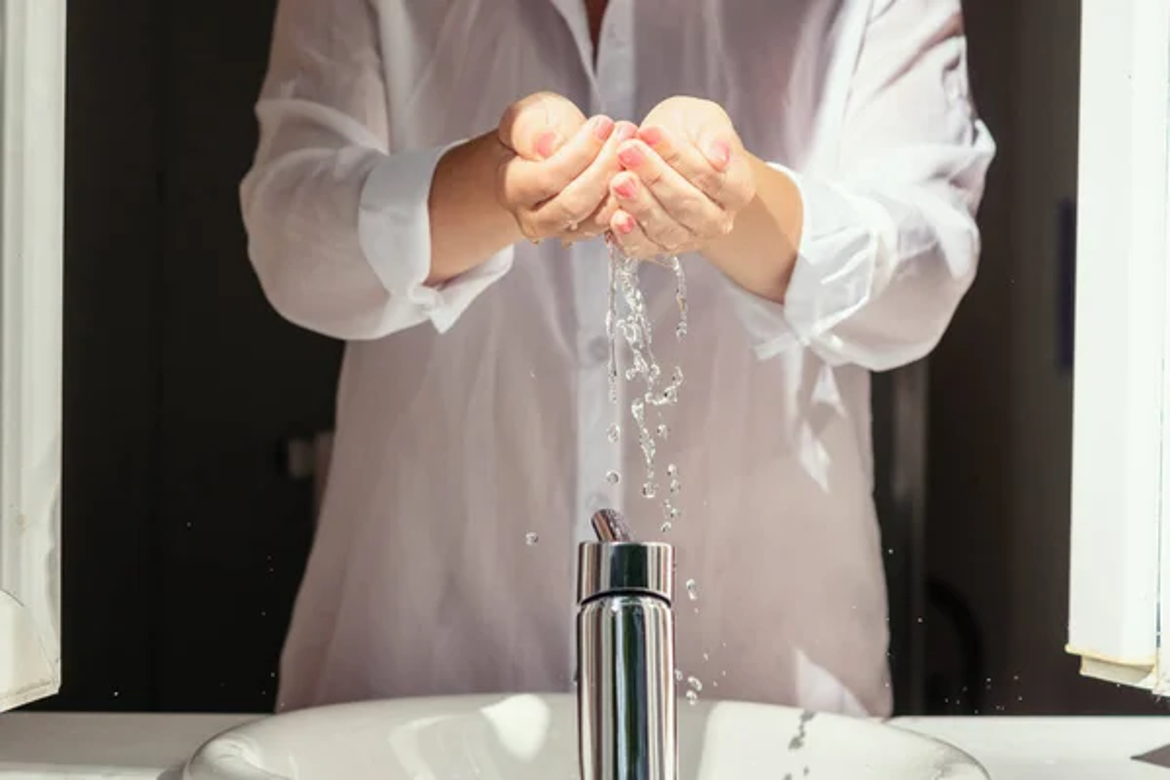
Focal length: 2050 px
Hey, how wide's the faucet handle located at (x=623, y=562)? Use inches. Return JSON. Answer: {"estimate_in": 1.9}
